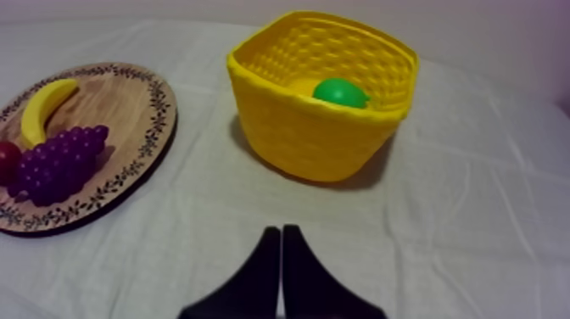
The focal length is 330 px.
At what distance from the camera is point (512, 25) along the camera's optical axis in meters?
0.553

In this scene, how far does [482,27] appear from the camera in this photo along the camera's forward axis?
57.1 centimetres

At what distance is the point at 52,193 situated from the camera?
0.260 meters

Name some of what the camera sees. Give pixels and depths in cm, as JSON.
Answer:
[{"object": "banana", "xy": [42, 107], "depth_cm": 33.7}, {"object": "basket", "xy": [314, 140], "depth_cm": 29.6}, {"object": "pear", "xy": [339, 92], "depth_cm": 39.2}, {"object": "board", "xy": [119, 102], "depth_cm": 39.3}]

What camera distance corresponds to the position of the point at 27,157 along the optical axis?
249 millimetres

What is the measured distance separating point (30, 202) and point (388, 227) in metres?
0.377

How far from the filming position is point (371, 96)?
451 millimetres

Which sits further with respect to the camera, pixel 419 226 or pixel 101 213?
pixel 419 226

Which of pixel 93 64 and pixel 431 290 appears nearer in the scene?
pixel 431 290

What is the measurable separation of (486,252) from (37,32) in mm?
916

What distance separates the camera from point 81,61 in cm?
46.3

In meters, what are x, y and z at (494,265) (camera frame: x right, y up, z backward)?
(0.220, -0.114, -0.301)

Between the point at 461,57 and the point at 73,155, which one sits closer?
the point at 73,155

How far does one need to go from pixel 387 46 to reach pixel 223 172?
26.9cm

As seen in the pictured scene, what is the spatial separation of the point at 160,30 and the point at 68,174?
0.398 m

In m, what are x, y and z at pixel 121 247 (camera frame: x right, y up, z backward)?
(-0.156, -0.078, -0.261)

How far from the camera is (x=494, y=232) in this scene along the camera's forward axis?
1.093 feet

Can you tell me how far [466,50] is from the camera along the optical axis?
2.005ft
